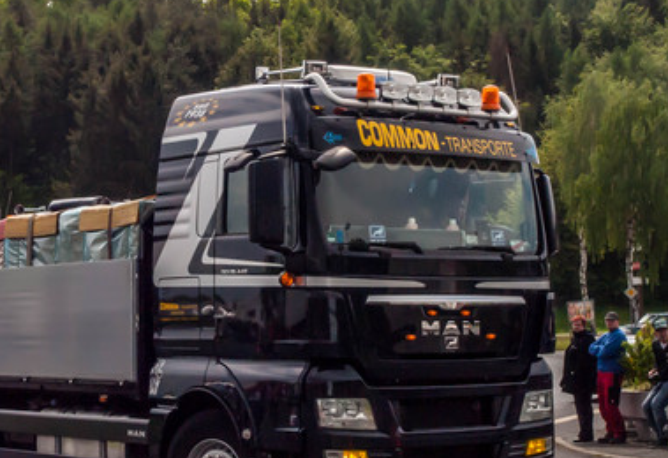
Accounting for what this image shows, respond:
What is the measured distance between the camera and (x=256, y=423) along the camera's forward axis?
34.3 feet

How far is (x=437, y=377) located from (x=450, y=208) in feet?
4.27

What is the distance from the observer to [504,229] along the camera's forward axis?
11.3 meters

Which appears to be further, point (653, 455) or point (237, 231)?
point (653, 455)

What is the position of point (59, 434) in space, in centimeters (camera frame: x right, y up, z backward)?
(-241, -180, -1287)

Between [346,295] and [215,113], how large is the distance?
2.10m

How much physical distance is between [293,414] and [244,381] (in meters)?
0.57

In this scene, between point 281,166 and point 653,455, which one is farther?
point 653,455

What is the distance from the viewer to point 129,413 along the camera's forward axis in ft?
39.4

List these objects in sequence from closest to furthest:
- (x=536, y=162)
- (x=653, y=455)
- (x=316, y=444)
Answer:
1. (x=316, y=444)
2. (x=536, y=162)
3. (x=653, y=455)

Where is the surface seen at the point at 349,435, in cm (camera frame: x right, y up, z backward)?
(11, -144, -1019)

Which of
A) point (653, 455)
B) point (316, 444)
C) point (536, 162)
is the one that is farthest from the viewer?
point (653, 455)

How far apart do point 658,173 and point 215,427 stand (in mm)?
66634

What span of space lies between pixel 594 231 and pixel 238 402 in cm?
6764

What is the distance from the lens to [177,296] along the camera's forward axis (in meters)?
11.5

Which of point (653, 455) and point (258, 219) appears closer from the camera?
point (258, 219)

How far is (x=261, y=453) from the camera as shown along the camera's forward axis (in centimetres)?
1043

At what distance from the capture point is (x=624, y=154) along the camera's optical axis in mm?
75507

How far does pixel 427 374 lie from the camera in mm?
10561

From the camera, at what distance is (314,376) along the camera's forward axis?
1026cm

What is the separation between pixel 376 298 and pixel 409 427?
97 centimetres

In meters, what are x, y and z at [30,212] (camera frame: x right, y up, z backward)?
(-2.96, 0.16, -14.24)

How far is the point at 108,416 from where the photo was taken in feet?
39.9
